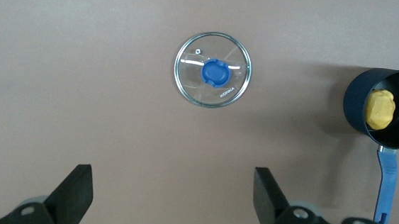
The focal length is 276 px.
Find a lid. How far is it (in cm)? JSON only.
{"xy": [213, 69], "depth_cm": 57.7}
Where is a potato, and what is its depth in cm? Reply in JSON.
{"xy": [380, 108], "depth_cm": 59.9}
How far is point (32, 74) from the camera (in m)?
0.61
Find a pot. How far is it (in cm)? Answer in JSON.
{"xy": [353, 108], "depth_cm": 60.5}
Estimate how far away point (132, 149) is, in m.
0.65
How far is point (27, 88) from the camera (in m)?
0.62
